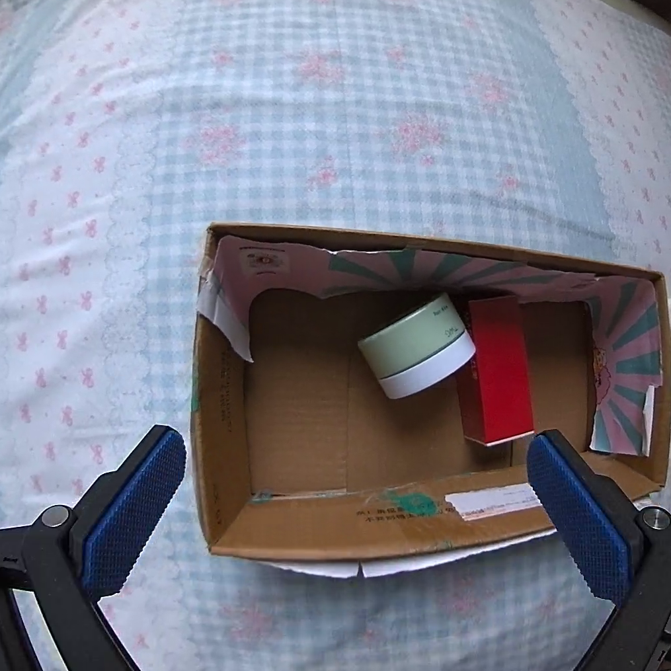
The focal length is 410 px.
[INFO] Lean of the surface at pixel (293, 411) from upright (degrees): 87
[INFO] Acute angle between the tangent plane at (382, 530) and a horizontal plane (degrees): 82
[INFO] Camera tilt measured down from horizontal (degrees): 83
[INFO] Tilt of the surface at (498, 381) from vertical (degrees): 90
